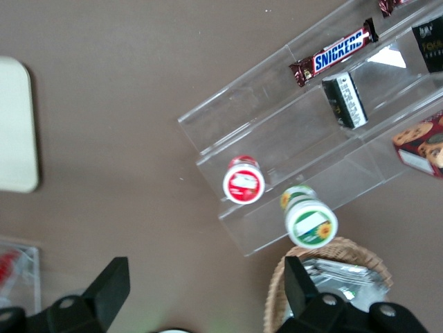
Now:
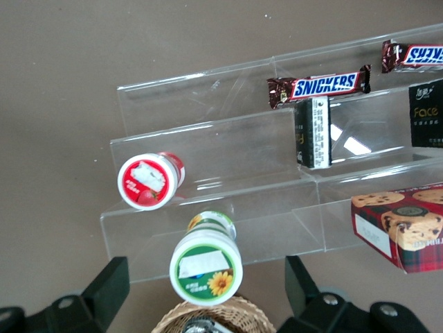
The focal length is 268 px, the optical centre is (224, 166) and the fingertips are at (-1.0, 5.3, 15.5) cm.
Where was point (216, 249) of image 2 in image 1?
[313, 212]
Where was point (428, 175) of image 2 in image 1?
out of view
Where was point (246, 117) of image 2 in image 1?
[287, 106]
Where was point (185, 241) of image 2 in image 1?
[292, 214]
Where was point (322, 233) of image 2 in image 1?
[378, 171]
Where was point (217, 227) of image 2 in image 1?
[306, 197]
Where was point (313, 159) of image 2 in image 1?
[352, 121]
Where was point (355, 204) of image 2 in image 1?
[396, 143]
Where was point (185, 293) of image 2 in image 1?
[304, 243]
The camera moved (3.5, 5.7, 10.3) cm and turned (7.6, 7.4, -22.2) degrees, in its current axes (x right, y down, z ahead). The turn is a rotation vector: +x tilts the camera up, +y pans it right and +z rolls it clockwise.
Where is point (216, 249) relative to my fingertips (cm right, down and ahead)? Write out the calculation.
Match in image 1: (313, 212)
Lens distortion: small
Corrected for the turn = (313, 212) rotated by (-7.6, -7.4, 22.2) degrees = (249, 271)
Shift in x = 249 - 216 = 33 px
Pixels from centre = 249 - 224 = 25 px
Depth = (focal length * move right - pixels from centre * move ahead) / shift = (268 * 3.5 - 25 * 10.3) / 33 = (938 - 257.5) / 33 = 680.5 / 33 = 20.6 cm
Right of the camera = (x - centre x) * depth / focal length = (216 - 224) * 20.6 / 268 = -0.6 cm
Down from the camera = (y - centre y) * depth / focal length = (249 - 166) * 20.6 / 268 = 6.4 cm
Offset = (right, down, depth) - fingertips = (-0.6, 6.4, 20.6) - (-1.0, 5.3, 15.5) = (0.4, 1.1, 5.1) cm
Between the fingers? no
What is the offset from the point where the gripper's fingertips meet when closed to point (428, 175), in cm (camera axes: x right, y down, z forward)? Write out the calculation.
Match in image 1: out of view, so can't triangulate
Depth ~ 27.4 cm
Right of the camera ~ 21.2 cm
Down from the camera ~ 0.9 cm
Offset = (right, down, depth) - fingertips = (21.2, 0.9, 27.4) - (-1.0, 5.3, 15.5) = (22.2, -4.4, 11.9) cm
Between the fingers? no
